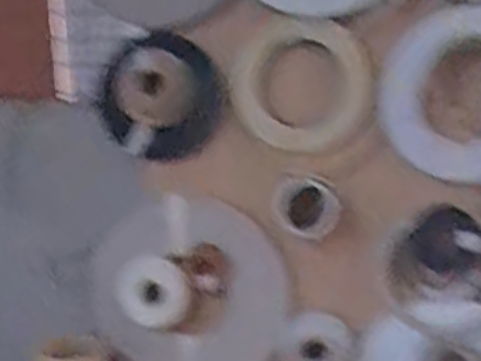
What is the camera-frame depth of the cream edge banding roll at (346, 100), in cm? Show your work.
Opposite edges: (229, 82), (373, 82)
Actual size parallel to the image plane ≈ 26.8 cm
Apparent size = 373 - 229 = 144 px
Focal length ≈ 770 px
Depth = focal length · actual size / apparent size = 770 · 26.8 / 144 = 143.3 cm
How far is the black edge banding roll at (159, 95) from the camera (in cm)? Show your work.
Opposite edges: (158, 30), (159, 160)
Actual size parallel to the image plane ≈ 25.9 cm
Apparent size = √((159 - 158)² + (160 - 30)²) = 130 px
Depth = focal length · actual size / apparent size = 770 · 25.9 / 130 = 153.4 cm
